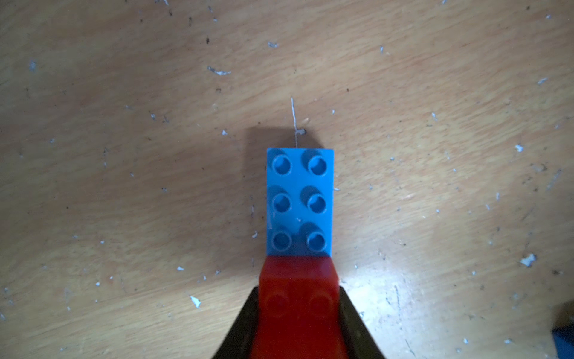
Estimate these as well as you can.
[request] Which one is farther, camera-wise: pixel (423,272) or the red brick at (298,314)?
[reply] The farther one is pixel (423,272).
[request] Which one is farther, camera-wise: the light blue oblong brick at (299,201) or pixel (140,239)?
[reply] The farther one is pixel (140,239).
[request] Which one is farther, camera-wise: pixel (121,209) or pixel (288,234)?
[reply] The farther one is pixel (121,209).
